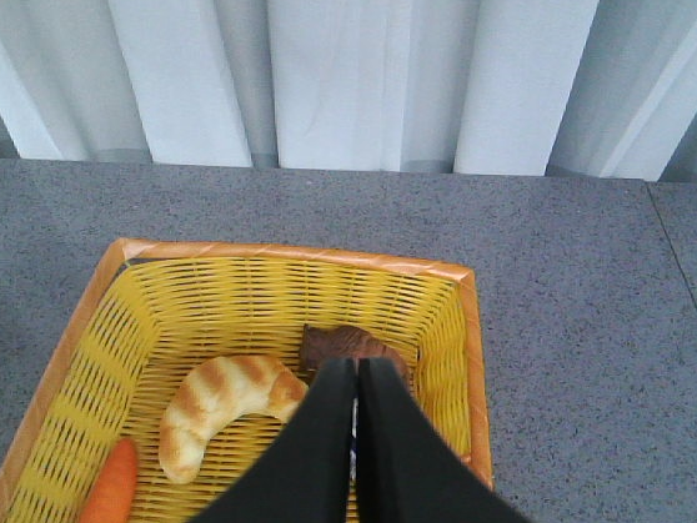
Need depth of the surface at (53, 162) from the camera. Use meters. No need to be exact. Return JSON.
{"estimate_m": 0.63}
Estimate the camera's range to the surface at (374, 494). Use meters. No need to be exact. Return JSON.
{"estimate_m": 0.08}
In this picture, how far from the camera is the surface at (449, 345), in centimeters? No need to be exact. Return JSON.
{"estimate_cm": 46}
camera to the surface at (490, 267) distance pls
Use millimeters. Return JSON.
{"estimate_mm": 565}
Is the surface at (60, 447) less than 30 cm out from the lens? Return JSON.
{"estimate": false}
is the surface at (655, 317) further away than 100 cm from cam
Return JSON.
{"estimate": false}
